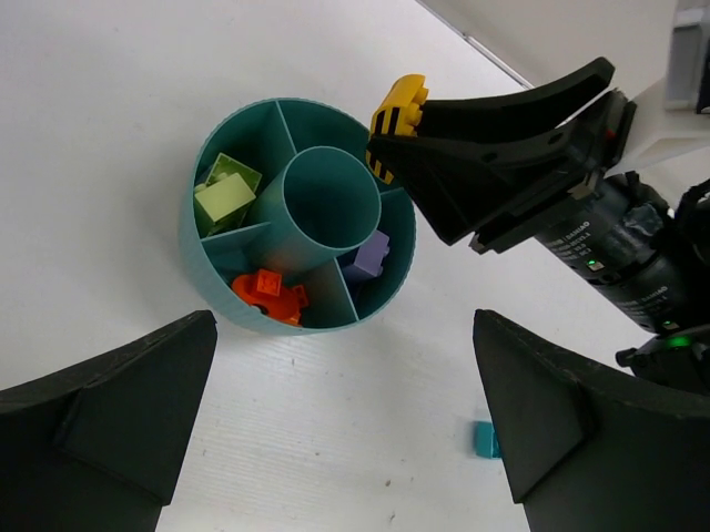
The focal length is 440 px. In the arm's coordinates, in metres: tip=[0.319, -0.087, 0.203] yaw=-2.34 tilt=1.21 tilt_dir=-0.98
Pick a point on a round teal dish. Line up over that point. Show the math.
Round teal dish: pixel (270, 132)
Going straight down, the gripper lands at: (219, 355)
Error right in the image ≈ 0.005 m
Error up in the image ≈ 0.139 m
Image right, in the arm's axes = (cos(yaw), sin(yaw)) = (cos(-2.34), sin(-2.34)) = (-0.696, -0.718)
Image up, in the arm's axes = (-sin(yaw), cos(yaw)) = (0.718, -0.696)
Move = error right × image right + error up × image up = 0.005 × (-0.696, -0.718) + 0.139 × (0.718, -0.696) = (0.096, -0.100) m
New position = tip + move = (0.319, -0.087) + (0.096, -0.100) = (0.415, -0.187) m
Distance to move = √(0.096² + (-0.100)²) = 0.139 m
Lined up before the move (within 0.02 m)? 0.139 ≥ 0.02, so no
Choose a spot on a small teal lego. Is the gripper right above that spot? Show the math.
Small teal lego: pixel (486, 448)
Going straight down, the gripper lands at: (219, 355)
Error right in the image ≈ 0.244 m
Error up in the image ≈ -0.078 m
Image right, in the arm's axes = (cos(yaw), sin(yaw)) = (cos(-2.34), sin(-2.34)) = (-0.696, -0.718)
Image up, in the arm's axes = (-sin(yaw), cos(yaw)) = (0.718, -0.696)
Move = error right × image right + error up × image up = 0.244 × (-0.696, -0.718) + (-0.078) × (0.718, -0.696) = (-0.226, -0.121) m
New position = tip + move = (0.319, -0.087) + (-0.226, -0.121) = (0.093, -0.208) m
Distance to move = √((-0.226)² + (-0.121)²) = 0.256 m
Lined up (within 0.02 m)? 0.256 ≥ 0.02, so no
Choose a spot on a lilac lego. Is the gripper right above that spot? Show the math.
Lilac lego: pixel (361, 265)
Going straight down, the gripper lands at: (219, 355)
Error right in the image ≈ 0.071 m
Error up in the image ≈ 0.056 m
Image right, in the arm's axes = (cos(yaw), sin(yaw)) = (cos(-2.34), sin(-2.34)) = (-0.696, -0.718)
Image up, in the arm's axes = (-sin(yaw), cos(yaw)) = (0.718, -0.696)
Move = error right × image right + error up × image up = 0.071 × (-0.696, -0.718) + 0.056 × (0.718, -0.696) = (-0.009, -0.090) m
New position = tip + move = (0.319, -0.087) + (-0.009, -0.090) = (0.310, -0.177) m
Distance to move = √((-0.009)² + (-0.090)²) = 0.090 m
Lined up (within 0.02 m)? 0.090 ≥ 0.02, so no
